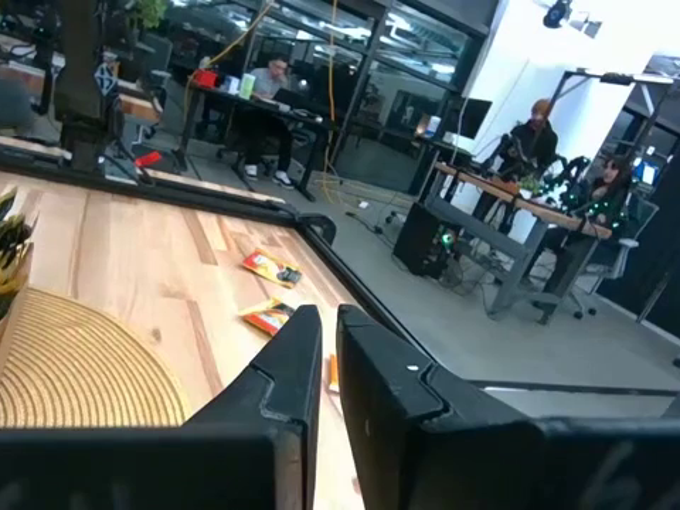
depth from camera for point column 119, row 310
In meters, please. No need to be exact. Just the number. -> 0.4
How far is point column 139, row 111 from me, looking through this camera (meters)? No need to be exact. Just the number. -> 1.5
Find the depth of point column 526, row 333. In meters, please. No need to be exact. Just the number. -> 3.4
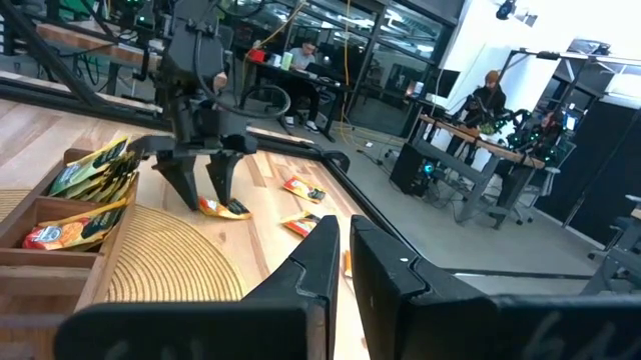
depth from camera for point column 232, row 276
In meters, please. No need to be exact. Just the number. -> 0.3
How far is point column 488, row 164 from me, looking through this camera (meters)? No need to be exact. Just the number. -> 3.1
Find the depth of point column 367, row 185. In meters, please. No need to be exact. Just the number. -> 3.5
